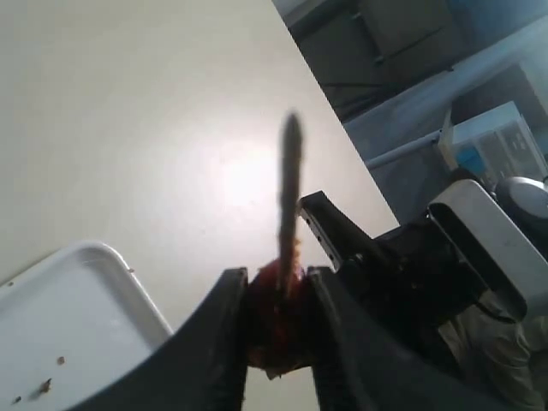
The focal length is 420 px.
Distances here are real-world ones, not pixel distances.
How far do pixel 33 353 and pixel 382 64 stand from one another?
380.3cm

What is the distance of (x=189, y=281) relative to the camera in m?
0.39

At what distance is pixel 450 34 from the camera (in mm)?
3402

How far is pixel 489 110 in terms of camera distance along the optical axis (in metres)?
1.87

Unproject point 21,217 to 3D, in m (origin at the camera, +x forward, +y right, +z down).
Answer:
(0.298, -0.176, 0.021)

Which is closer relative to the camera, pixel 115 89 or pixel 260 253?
pixel 115 89

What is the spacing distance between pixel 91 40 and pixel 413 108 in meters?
1.97

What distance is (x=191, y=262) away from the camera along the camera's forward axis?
401 mm

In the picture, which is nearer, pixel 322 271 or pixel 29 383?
pixel 322 271

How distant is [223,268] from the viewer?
0.43m

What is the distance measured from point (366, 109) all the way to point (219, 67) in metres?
1.90

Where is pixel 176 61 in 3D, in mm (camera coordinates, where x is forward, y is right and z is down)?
(502, -114, -148)

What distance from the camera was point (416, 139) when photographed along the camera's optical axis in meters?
1.96

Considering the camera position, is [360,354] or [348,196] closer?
[360,354]

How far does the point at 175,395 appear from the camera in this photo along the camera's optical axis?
62 millimetres

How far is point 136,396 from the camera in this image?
0.203 ft

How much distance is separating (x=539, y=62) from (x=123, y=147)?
199.0 cm
